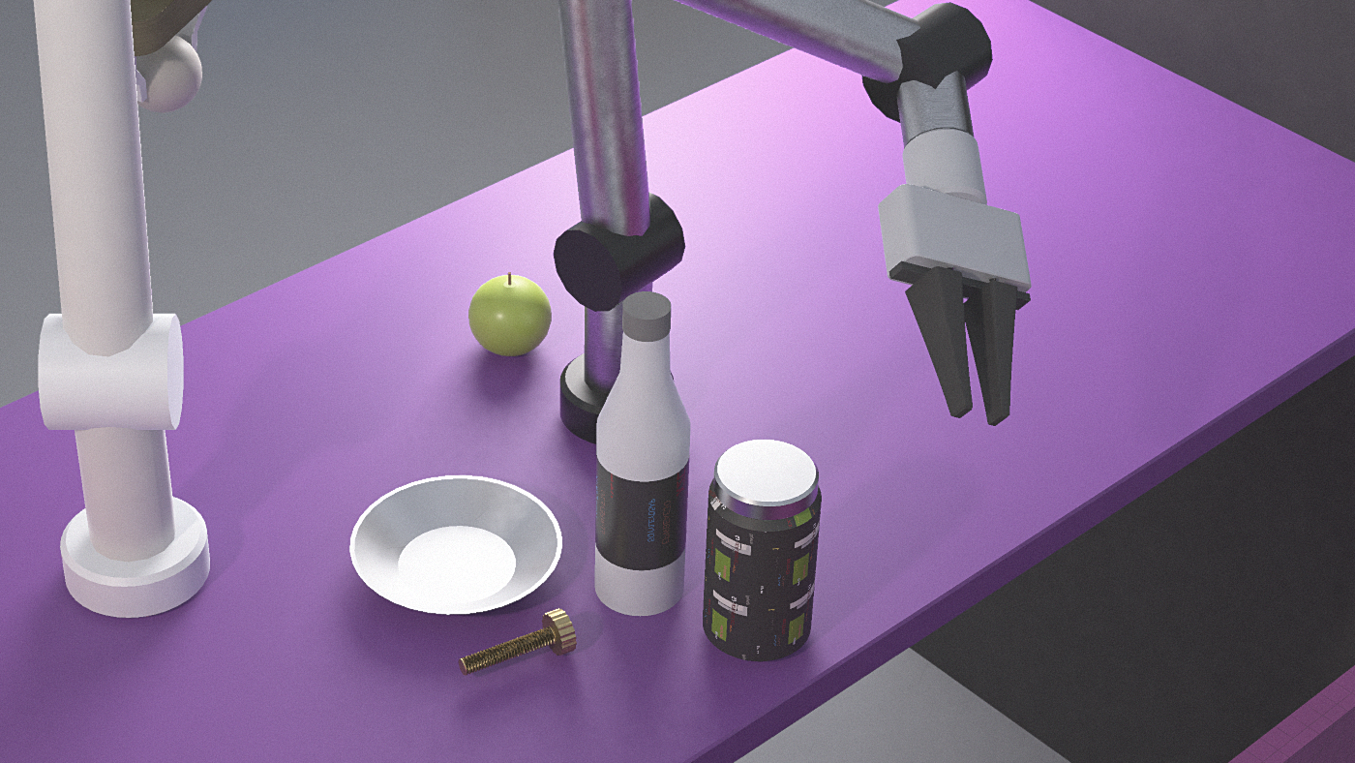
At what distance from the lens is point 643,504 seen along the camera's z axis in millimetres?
1652

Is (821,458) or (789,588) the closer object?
(789,588)

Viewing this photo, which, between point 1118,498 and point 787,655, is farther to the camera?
point 1118,498

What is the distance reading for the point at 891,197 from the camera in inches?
66.39

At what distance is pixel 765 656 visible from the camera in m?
1.67

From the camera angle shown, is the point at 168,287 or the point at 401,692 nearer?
the point at 401,692

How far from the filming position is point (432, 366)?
1.92 meters

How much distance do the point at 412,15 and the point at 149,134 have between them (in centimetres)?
51.3

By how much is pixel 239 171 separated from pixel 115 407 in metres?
2.14

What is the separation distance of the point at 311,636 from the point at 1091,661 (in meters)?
1.24

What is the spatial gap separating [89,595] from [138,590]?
0.04 m

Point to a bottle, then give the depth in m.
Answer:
(642, 470), 1.635 m

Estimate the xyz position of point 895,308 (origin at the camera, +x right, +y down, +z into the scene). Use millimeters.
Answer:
(169, -57, 1999)

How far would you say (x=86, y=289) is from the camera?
157.3cm

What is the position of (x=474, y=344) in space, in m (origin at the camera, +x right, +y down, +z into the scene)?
(-0.153, -0.028, 1.946)

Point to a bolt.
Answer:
[550,636]

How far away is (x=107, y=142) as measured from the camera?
5.039 ft

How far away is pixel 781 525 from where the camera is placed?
160.6cm

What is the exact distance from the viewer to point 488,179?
3700 millimetres
